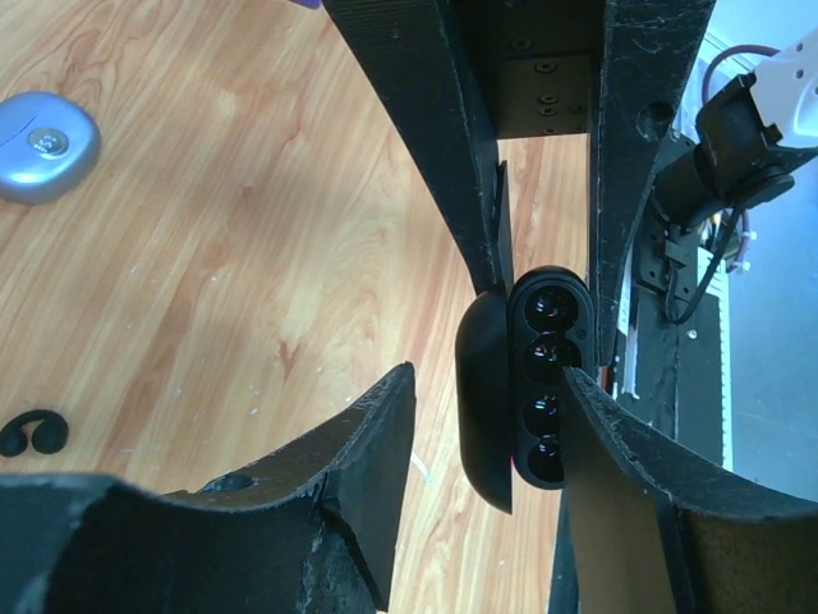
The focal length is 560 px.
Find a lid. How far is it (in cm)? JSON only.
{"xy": [485, 409], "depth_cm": 14.1}
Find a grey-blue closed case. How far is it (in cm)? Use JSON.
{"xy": [30, 127], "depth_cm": 28.2}
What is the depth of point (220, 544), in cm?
4.6
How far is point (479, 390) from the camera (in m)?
0.141
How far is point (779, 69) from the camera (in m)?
0.391
